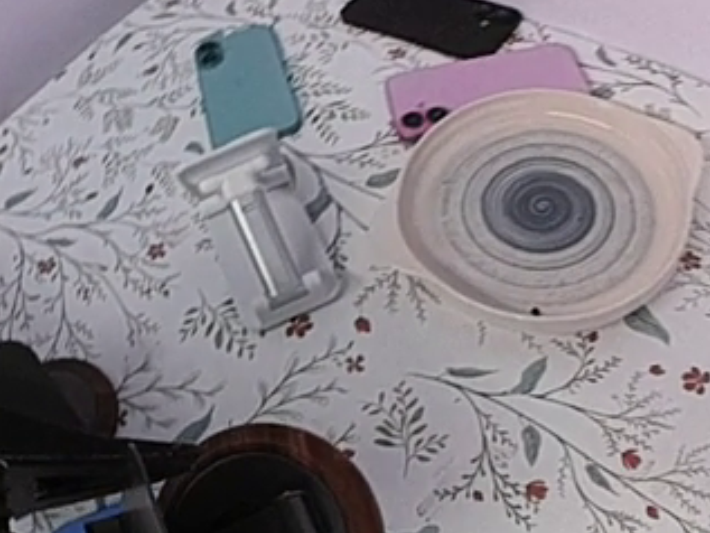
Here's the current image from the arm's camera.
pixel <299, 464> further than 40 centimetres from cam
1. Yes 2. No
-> 2. No
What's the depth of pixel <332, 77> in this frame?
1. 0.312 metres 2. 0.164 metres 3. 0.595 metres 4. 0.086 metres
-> 3. 0.595 metres
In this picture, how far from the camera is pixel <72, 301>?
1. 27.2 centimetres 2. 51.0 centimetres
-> 2. 51.0 centimetres
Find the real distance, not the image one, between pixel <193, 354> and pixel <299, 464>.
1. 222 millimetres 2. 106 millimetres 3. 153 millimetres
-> 1. 222 millimetres
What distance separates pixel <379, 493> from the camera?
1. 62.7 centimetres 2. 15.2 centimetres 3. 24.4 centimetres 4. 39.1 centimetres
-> 4. 39.1 centimetres
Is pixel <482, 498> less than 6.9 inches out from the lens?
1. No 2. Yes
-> 1. No
